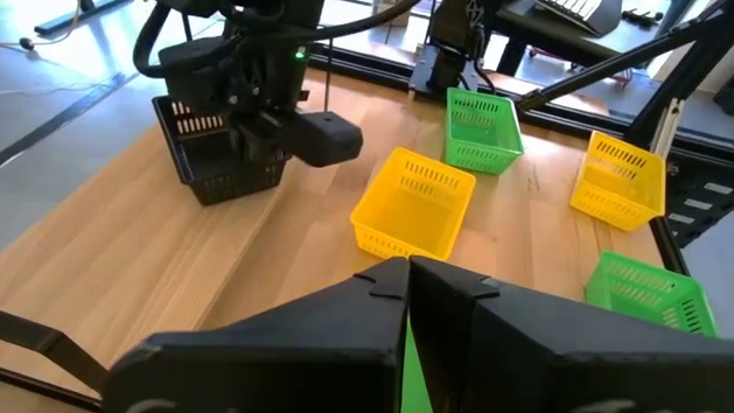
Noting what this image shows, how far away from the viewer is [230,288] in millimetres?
404

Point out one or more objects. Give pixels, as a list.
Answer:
- black basket [224, 154]

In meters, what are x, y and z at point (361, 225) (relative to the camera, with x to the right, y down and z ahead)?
(-0.006, 0.022, 0.422)

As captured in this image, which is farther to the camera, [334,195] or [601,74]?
[601,74]

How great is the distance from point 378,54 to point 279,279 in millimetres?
583

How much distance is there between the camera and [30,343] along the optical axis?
0.571 ft

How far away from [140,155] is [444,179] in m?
0.390

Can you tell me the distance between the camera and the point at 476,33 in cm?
63.1

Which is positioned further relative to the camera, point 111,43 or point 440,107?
point 111,43

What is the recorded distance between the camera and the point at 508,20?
1.026 metres

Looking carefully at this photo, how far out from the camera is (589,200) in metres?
0.556

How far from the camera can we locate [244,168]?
0.409 meters

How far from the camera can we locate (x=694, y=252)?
194.6 cm

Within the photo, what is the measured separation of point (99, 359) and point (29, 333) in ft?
0.494

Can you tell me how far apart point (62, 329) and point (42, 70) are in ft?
9.352

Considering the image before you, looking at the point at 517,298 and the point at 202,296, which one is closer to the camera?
the point at 517,298

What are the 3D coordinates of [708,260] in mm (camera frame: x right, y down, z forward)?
(1786, 283, 1919)

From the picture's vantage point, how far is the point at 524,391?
1.61 inches
